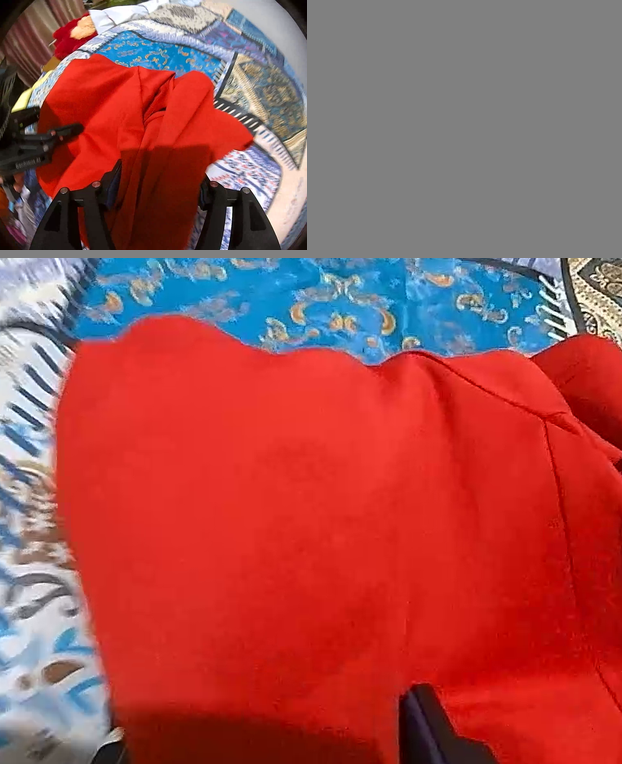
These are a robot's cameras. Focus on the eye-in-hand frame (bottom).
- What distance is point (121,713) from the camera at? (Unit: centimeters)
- About 8.9 cm
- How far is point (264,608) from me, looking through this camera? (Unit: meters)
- About 0.104 m
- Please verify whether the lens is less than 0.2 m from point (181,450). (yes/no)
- Yes
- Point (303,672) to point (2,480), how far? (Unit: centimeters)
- About 9.3 cm
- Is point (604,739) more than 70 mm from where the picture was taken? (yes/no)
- Yes
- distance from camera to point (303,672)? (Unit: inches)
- About 3.9 in
